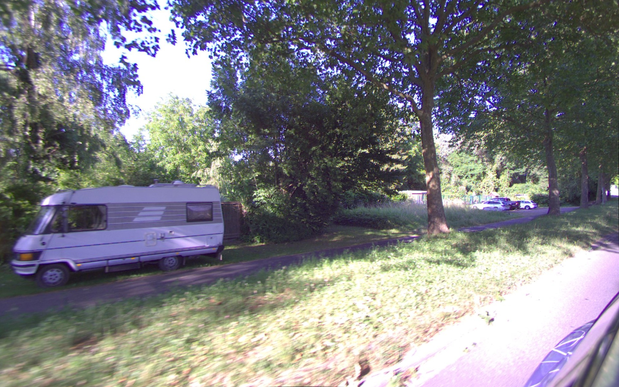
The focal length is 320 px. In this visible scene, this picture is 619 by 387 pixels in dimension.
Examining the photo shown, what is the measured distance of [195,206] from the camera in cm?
1081

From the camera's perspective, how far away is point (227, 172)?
17208 mm

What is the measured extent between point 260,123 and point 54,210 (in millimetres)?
10525

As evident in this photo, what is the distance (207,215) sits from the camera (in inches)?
436

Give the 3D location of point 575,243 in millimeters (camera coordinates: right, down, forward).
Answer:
(7359, 1388, 8708)

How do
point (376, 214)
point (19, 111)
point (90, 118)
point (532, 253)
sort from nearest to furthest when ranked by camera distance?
point (532, 253) < point (19, 111) < point (90, 118) < point (376, 214)

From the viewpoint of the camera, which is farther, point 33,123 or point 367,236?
point 367,236

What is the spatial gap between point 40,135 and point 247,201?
8984mm

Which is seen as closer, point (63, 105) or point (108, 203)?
point (108, 203)

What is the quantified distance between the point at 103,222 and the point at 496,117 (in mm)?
24821

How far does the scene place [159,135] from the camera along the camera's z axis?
44473mm

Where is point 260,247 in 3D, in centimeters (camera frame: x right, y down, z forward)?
(-211, 260, 1497)

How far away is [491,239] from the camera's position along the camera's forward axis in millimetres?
9427

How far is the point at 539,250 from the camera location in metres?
7.20

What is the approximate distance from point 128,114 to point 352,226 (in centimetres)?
1484

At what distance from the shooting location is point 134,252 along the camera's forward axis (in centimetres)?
944

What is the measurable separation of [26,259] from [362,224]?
18667mm

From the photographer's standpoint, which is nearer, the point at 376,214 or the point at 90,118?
the point at 90,118

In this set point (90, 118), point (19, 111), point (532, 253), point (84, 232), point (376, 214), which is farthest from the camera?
point (376, 214)

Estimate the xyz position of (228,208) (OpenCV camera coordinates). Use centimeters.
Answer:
(-406, 96, 1680)

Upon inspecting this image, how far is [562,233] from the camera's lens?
1022cm

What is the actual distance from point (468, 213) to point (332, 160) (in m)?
19.0

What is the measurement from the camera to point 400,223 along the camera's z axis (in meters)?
22.0
